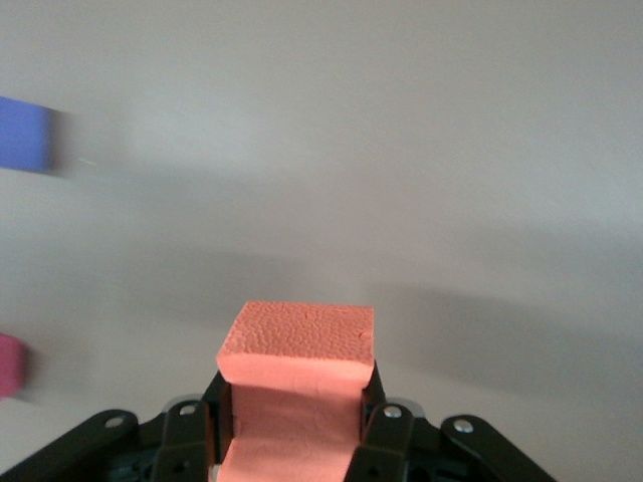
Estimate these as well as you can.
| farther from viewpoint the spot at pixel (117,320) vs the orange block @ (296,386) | the spot at pixel (117,320) |
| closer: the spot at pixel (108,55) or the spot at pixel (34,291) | the spot at pixel (108,55) |
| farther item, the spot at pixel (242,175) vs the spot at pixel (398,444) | the spot at pixel (242,175) |
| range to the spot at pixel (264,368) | 134 mm |
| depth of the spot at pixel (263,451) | 140 mm |
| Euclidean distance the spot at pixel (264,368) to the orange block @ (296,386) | 13 mm |
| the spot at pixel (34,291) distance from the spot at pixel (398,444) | 424 mm |
